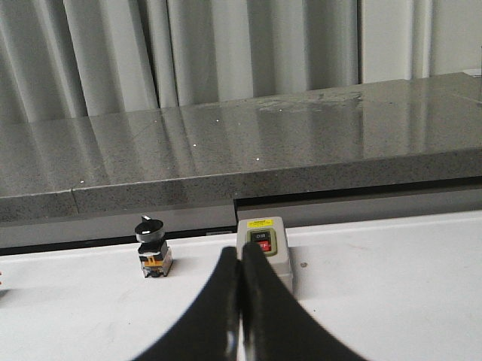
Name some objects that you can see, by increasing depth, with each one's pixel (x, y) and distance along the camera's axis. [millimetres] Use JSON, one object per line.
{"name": "white switch box", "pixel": [269, 233], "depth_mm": 435}
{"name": "grey curtain", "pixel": [59, 59], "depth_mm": 1094}

